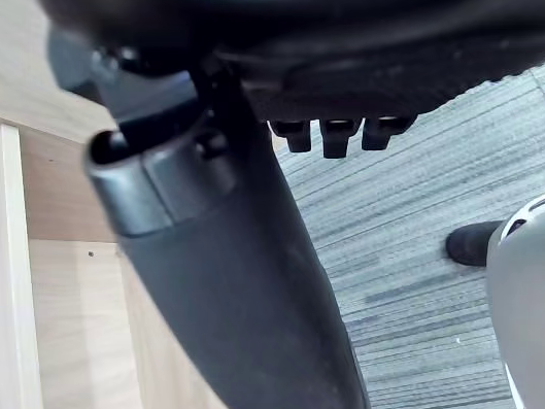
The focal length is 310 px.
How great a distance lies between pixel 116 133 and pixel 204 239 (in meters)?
0.02

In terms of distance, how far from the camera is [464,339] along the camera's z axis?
51.4cm

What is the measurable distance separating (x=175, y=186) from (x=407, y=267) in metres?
0.60

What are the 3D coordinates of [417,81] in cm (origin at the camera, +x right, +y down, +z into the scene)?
(2.6, -2.2, 5.5)

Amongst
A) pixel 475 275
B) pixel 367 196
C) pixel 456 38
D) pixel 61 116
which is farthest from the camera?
pixel 367 196

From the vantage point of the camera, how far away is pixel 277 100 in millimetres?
62

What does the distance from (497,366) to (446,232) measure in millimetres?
224

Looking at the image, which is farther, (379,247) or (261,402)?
(379,247)

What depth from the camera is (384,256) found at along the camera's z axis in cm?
59.1

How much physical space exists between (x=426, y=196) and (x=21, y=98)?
606 mm

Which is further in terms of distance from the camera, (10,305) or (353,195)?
(353,195)

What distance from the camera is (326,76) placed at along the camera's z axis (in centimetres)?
5.2

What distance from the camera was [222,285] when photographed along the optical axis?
2.11 inches

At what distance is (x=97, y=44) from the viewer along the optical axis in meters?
0.05

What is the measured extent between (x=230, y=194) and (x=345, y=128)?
0.233 feet

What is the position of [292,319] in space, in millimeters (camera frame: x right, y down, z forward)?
(4, 22, 60)

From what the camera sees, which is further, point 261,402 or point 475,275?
point 475,275

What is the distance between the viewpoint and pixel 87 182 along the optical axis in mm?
531

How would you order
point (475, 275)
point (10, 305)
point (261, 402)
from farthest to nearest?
point (475, 275), point (10, 305), point (261, 402)

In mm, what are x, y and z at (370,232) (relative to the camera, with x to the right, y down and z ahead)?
(194, 56, 610)

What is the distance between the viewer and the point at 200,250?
5.1cm

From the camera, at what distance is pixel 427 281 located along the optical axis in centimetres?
55.1

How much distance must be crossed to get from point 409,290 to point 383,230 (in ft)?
0.39
